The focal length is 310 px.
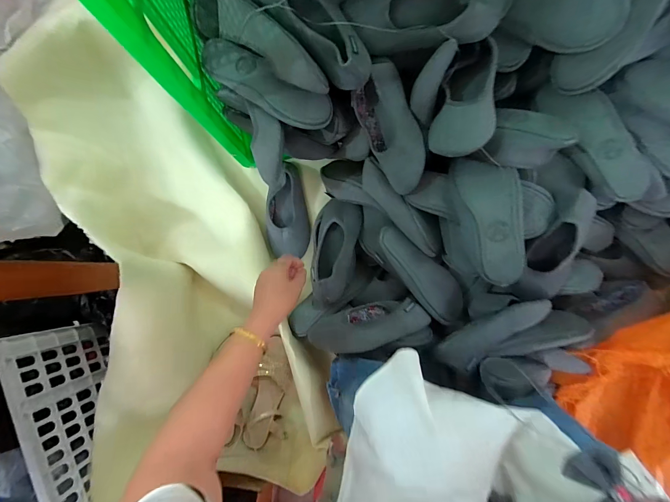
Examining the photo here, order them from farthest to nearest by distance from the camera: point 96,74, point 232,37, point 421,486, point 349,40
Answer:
point 96,74
point 232,37
point 349,40
point 421,486

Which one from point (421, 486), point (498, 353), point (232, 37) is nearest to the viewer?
point (421, 486)

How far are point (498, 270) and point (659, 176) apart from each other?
1.048 ft

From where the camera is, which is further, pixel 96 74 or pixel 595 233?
pixel 96 74

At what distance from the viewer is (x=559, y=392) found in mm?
663

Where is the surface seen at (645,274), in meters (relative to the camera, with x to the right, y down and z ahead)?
(0.622, 0.048, 0.629)

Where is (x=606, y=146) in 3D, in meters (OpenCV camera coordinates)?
(0.441, -0.171, 0.511)

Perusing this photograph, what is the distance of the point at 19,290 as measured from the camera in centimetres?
39.7

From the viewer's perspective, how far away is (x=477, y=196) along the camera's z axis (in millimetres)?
513

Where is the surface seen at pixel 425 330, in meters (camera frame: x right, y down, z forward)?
(0.185, 0.163, 0.641)

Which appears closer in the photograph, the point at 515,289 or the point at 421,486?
the point at 421,486

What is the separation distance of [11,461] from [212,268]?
1.474 feet

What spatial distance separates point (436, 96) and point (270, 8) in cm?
29.6

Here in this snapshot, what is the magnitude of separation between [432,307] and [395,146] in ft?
1.027

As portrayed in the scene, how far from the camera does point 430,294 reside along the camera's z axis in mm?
612

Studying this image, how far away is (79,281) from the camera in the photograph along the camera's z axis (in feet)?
1.569

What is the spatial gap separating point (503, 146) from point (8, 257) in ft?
3.290

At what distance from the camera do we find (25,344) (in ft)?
1.834

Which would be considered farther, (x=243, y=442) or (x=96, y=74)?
(x=96, y=74)

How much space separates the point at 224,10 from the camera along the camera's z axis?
52.4cm

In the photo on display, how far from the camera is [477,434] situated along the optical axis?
32.9 cm

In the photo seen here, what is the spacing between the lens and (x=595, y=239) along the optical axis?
0.672 meters

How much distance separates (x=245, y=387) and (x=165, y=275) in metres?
0.363
